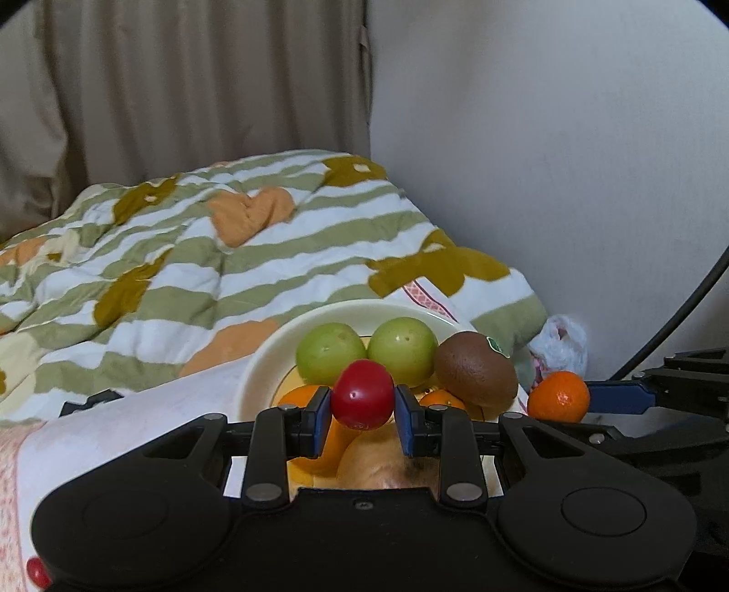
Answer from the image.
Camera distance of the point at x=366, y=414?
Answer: About 0.144 meters.
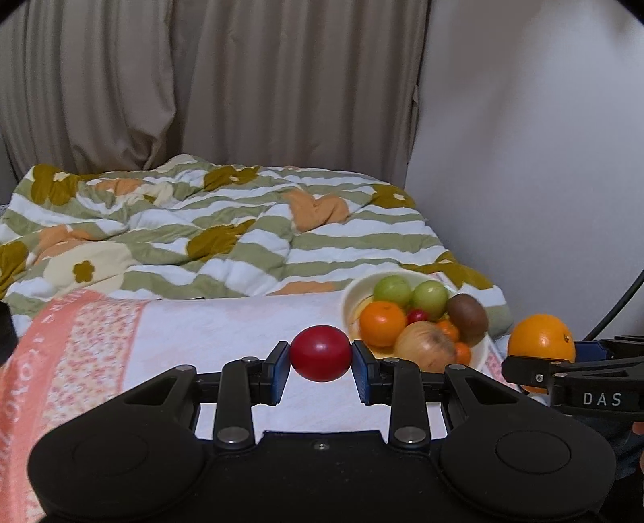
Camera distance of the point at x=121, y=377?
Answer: About 0.276 meters.
